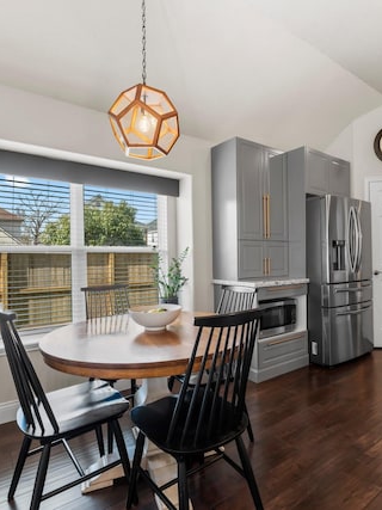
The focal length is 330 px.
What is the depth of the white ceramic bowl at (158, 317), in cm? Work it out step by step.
Edge pixels: (130, 315), (181, 311)
Actual size ~ 29.9 cm
Apparent size = sqrt((181 - 130)**2 + (315 - 311)**2) = 51 px
Distance from the camera = focal length * actual size / apparent size = 330 * 29.9 / 51 = 193.5 cm
